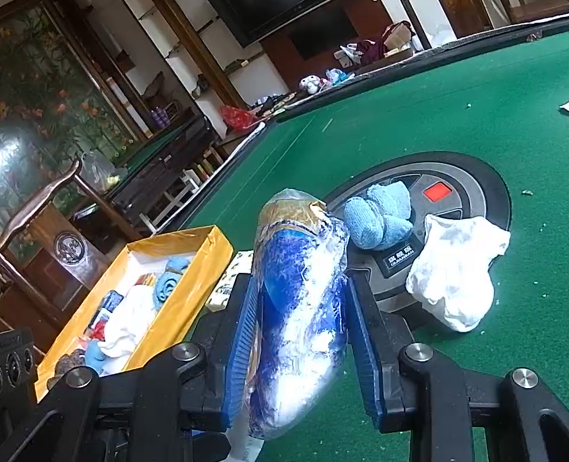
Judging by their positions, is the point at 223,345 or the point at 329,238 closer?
the point at 223,345

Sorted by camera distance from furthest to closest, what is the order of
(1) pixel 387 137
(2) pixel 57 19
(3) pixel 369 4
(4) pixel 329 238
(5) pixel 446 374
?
1. (2) pixel 57 19
2. (3) pixel 369 4
3. (1) pixel 387 137
4. (4) pixel 329 238
5. (5) pixel 446 374

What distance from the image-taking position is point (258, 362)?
3.93 inches

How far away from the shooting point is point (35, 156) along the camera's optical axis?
8.333 ft

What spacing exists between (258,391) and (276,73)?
2.951 metres

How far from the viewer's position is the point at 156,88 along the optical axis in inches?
131.29

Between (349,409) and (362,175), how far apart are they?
26.7 cm

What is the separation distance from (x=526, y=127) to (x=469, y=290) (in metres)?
0.208

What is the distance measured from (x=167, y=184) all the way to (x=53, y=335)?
1644 millimetres

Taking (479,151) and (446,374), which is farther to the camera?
(479,151)

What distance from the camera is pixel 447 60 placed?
0.507 metres

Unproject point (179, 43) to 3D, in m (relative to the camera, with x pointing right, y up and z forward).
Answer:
(-0.970, 1.666, 2.828)

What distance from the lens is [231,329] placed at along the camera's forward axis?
8.9cm

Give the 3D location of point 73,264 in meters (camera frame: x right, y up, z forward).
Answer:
(-0.606, -0.107, 0.904)

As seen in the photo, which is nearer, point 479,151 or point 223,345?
point 223,345

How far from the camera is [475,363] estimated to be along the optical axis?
16.9 cm

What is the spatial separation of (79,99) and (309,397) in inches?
142.66

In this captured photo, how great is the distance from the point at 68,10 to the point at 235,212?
12.304 feet

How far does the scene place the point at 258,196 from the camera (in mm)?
525

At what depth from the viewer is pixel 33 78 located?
248.5cm

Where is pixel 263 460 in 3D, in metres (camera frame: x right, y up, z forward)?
(-0.015, -0.148, 0.197)

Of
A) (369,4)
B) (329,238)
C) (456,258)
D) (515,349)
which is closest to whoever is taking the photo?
(329,238)

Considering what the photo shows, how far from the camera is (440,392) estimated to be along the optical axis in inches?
2.50
